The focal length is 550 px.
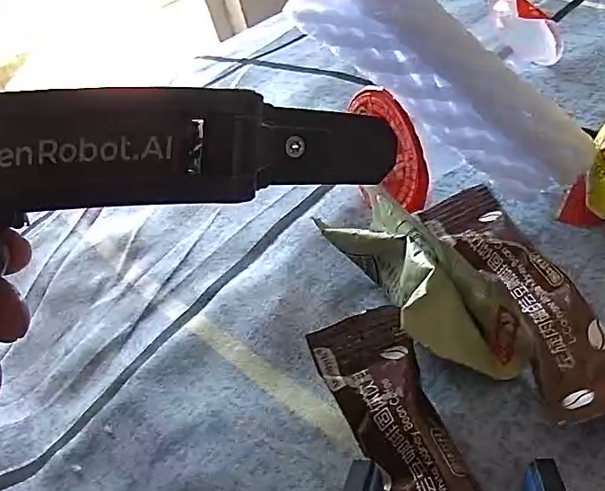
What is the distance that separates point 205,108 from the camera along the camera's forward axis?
0.090 meters

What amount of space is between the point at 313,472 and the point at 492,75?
0.121m

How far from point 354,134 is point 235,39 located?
12.56 inches

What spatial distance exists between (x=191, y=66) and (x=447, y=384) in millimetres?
334

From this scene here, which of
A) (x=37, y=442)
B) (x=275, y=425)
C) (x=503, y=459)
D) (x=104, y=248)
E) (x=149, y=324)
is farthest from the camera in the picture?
(x=104, y=248)

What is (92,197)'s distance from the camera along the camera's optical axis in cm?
8.6

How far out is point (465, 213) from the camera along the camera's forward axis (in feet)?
0.564

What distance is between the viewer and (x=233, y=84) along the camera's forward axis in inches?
13.21

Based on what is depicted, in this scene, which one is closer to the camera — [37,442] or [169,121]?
[169,121]

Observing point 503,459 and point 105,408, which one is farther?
point 105,408

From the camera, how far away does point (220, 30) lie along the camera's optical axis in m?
1.328

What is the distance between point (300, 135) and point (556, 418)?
0.087m

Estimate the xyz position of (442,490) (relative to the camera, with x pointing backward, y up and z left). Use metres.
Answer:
(-0.103, -0.050, -0.028)

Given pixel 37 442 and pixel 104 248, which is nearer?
pixel 37 442

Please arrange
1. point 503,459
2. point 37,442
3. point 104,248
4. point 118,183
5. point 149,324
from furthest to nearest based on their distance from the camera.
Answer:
point 104,248, point 149,324, point 37,442, point 503,459, point 118,183

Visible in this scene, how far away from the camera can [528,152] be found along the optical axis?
151 millimetres

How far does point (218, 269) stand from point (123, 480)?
3.32 inches

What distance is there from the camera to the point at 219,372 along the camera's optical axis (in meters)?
0.166

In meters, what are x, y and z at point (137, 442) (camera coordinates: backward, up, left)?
(-0.156, -0.056, 0.052)

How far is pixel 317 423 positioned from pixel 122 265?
0.126 meters

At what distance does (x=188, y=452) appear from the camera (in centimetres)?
14.6

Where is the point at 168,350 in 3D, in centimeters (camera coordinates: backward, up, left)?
(-18.1, -3.3, 4.6)

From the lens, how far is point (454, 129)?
0.157 m
